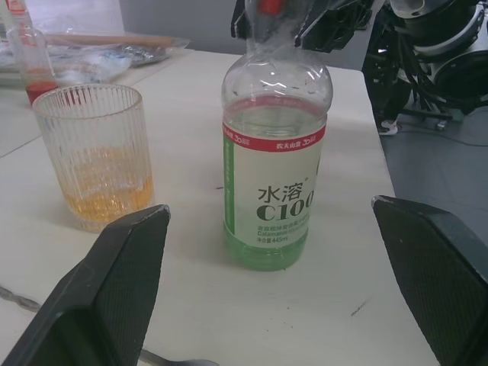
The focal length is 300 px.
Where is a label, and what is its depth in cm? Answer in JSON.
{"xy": [270, 173], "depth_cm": 17.1}
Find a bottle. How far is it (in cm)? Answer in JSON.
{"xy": [277, 91], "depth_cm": 15.2}
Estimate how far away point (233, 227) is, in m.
0.200
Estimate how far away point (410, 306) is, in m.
0.080
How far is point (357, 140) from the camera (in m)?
0.374
